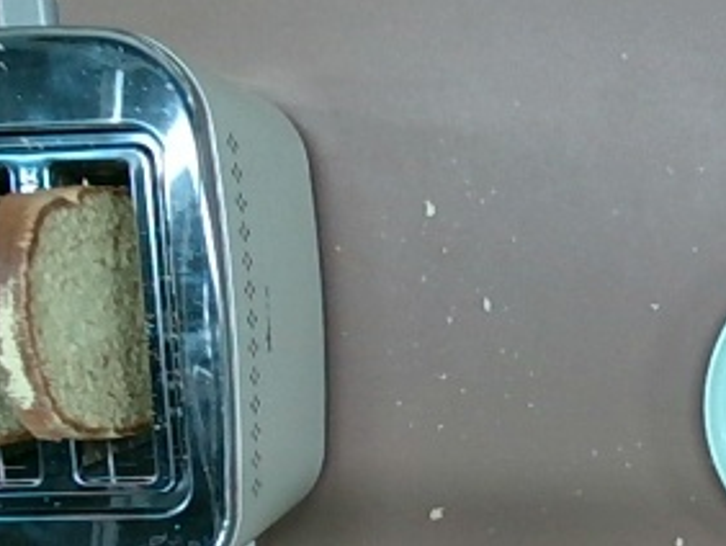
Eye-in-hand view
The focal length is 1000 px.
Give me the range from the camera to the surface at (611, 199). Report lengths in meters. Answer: 0.584
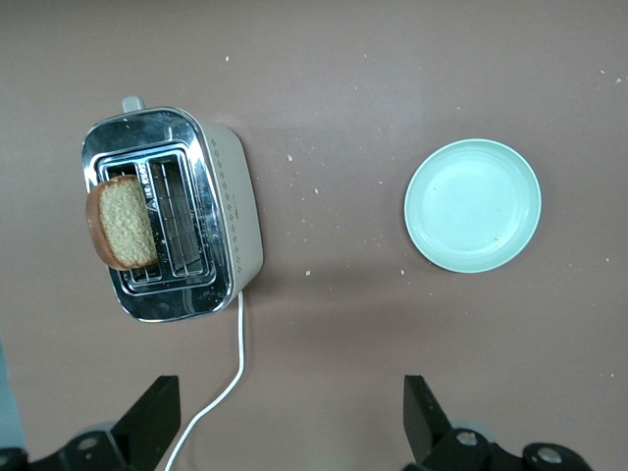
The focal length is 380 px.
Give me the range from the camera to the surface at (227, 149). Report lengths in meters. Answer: 0.501
